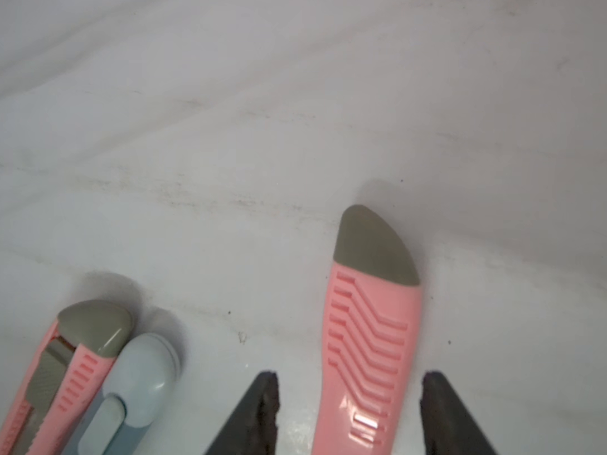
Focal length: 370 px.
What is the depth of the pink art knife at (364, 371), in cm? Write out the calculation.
Physical size ≈ 3.2 cm
Opposite edges: (322, 367), (408, 377)
Size in pixels = √((408 - 322)² + (377 - 367)²) = 87 px
Depth = focal length · physical size / size in pixels = 370 · 3.2 / 87 = 13.6 cm
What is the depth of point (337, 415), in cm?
13.8
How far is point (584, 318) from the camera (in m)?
0.130
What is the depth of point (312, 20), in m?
0.152
